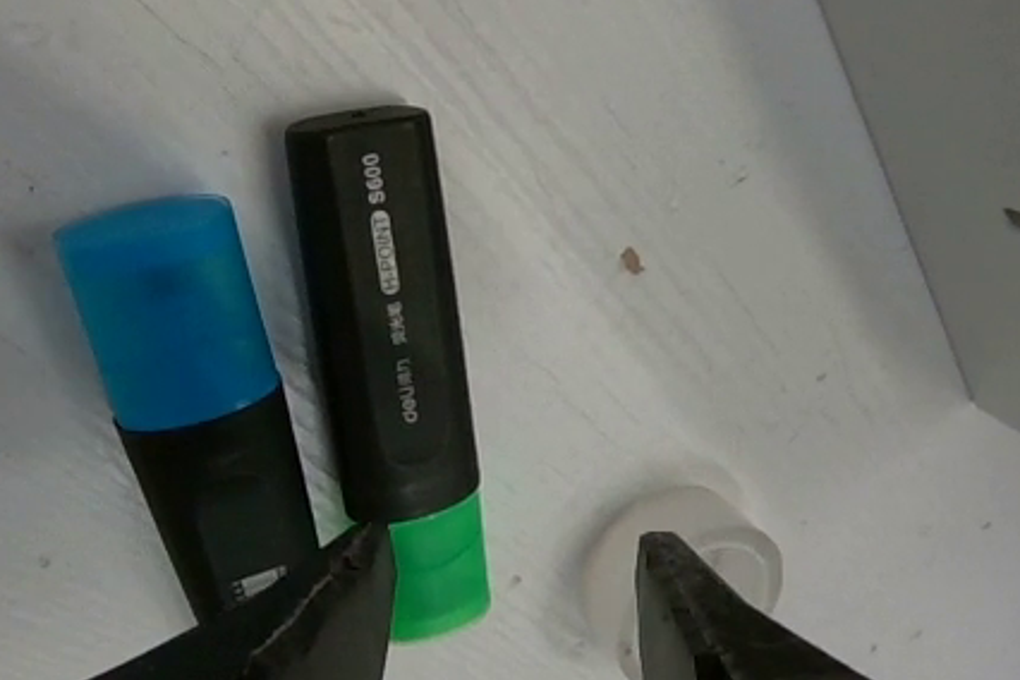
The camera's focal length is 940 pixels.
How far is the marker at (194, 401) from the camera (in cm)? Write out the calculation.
True span ≈ 2.6 cm
Opposite edges: (119, 427), (276, 375)
Span in pixels = √((276 - 119)² + (427 - 375)²) = 165 px
Depth = focal length × true span / span in pixels = 940 × 2.6 / 165 = 14.8 cm
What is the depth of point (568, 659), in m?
0.248
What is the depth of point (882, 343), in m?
0.244
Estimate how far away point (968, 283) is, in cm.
22.2
